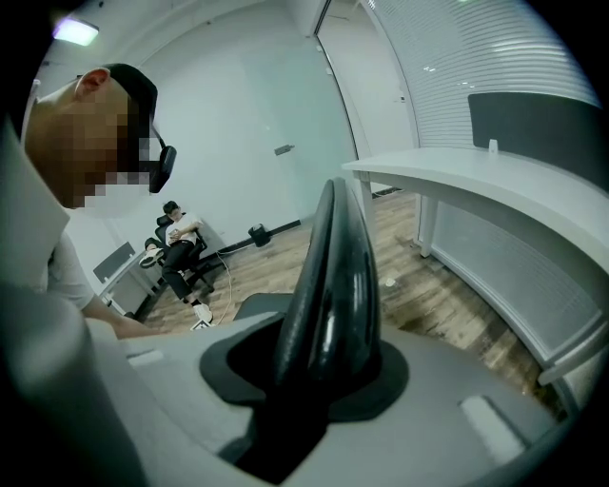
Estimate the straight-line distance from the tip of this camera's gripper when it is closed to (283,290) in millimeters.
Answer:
1088

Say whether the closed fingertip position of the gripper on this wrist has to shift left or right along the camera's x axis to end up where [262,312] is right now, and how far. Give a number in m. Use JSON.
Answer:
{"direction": "left", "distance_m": 0.159}

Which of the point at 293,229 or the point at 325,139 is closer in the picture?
the point at 325,139

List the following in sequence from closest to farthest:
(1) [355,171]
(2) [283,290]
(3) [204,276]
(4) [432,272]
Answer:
1. (1) [355,171]
2. (4) [432,272]
3. (2) [283,290]
4. (3) [204,276]

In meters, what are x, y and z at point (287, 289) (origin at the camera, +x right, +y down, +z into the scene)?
(-0.140, 0.380, 1.122)

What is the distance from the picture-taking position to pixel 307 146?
4.639 ft

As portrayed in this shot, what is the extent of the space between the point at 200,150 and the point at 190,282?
5.411 feet

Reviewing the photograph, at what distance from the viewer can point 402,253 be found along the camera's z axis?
3.383 ft

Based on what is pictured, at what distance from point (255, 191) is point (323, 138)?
103.5cm

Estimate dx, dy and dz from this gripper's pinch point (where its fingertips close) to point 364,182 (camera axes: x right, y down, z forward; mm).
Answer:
(261, -311, 451)

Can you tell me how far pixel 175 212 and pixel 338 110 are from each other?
227.6 centimetres

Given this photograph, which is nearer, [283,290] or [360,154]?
[283,290]

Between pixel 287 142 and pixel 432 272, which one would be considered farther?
pixel 287 142

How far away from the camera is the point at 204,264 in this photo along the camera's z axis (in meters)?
1.741

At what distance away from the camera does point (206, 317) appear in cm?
101.0

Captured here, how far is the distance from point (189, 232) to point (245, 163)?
106.4 centimetres

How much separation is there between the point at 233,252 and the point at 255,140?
157.4 centimetres

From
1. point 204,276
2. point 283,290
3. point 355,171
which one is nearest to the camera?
point 355,171

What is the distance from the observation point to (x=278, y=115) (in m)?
1.226

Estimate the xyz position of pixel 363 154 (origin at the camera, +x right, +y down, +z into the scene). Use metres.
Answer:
(0.819, -1.231, 1.732)

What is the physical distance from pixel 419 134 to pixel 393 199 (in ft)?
4.585

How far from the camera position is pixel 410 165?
271 millimetres

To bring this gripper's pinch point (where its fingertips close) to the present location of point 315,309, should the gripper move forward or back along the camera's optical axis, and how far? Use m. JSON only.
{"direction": "back", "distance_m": 0.040}

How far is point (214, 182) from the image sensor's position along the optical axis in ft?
5.191

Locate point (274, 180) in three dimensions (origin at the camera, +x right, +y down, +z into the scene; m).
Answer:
(-0.382, -0.779, 1.680)

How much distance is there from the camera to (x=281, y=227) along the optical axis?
2010 mm

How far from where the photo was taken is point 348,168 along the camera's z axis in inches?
21.70
